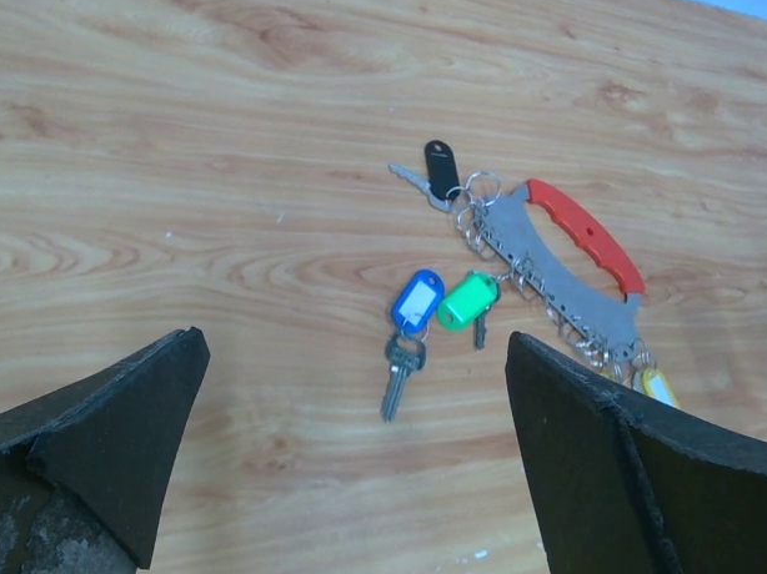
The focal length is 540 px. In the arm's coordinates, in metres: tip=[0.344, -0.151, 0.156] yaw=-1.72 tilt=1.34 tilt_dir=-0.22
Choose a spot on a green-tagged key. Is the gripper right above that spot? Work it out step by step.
Green-tagged key: pixel (471, 298)
Going straight down, the gripper lands at: (258, 429)
Offset right in the picture: about 0.126 m
Offset up in the picture: about 0.088 m
Picture right, in the arm's axes = (cos(yaw), sin(yaw)) = (cos(-1.72), sin(-1.72)) = (-0.149, -0.989)
Picture up, in the arm's axes = (-sin(yaw), cos(yaw)) = (0.989, -0.149)
Move = offset right * picture right + offset up * picture up = 0.126 * (-0.149, -0.989) + 0.088 * (0.989, -0.149) = (0.068, -0.138) m
New position = tip + move = (0.344, -0.151) + (0.068, -0.138) = (0.412, -0.289) m
Length of the move = sqrt(0.068^2 + (-0.138)^2) = 0.154 m
Lined up (within 0.02 m)? 0.154 >= 0.02, so no
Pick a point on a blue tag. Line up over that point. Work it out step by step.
Blue tag: pixel (420, 298)
Going straight down, the gripper lands at: (258, 429)
Offset right in the picture: about 0.091 m
Offset up in the picture: about 0.082 m
Picture right, in the arm's axes = (cos(yaw), sin(yaw)) = (cos(-1.72), sin(-1.72)) = (-0.149, -0.989)
Picture up, in the arm's axes = (-sin(yaw), cos(yaw)) = (0.989, -0.149)
Move = offset right * picture right + offset up * picture up = 0.091 * (-0.149, -0.989) + 0.082 * (0.989, -0.149) = (0.068, -0.102) m
New position = tip + move = (0.344, -0.151) + (0.068, -0.102) = (0.412, -0.253) m
Length of the move = sqrt(0.068^2 + (-0.102)^2) = 0.123 m
Lined up before moving (within 0.02 m)? 0.123 >= 0.02, so no
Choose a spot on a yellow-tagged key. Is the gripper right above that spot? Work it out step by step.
Yellow-tagged key: pixel (651, 377)
Going straight down, the gripper lands at: (258, 429)
Offset right in the picture: about 0.267 m
Offset up in the picture: about 0.051 m
Picture right, in the arm's axes = (cos(yaw), sin(yaw)) = (cos(-1.72), sin(-1.72)) = (-0.149, -0.989)
Picture up, in the arm's axes = (-sin(yaw), cos(yaw)) = (0.989, -0.149)
Move = offset right * picture right + offset up * picture up = 0.267 * (-0.149, -0.989) + 0.051 * (0.989, -0.149) = (0.011, -0.272) m
New position = tip + move = (0.344, -0.151) + (0.011, -0.272) = (0.355, -0.423) m
Length of the move = sqrt(0.011^2 + (-0.272)^2) = 0.272 m
Lined up (within 0.02 m)? 0.272 >= 0.02, so no
